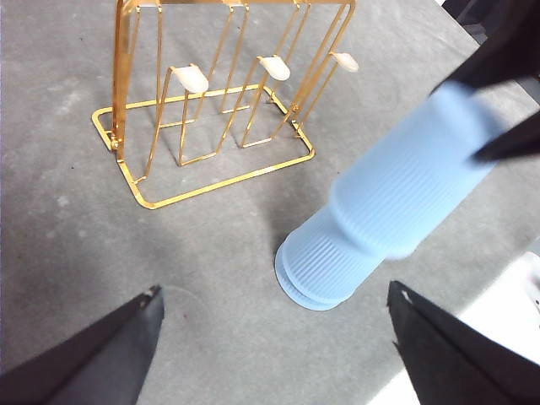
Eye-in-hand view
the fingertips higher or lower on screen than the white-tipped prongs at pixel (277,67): lower
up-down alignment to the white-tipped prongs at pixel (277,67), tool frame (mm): up: 65
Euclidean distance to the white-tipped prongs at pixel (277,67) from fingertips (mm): 247
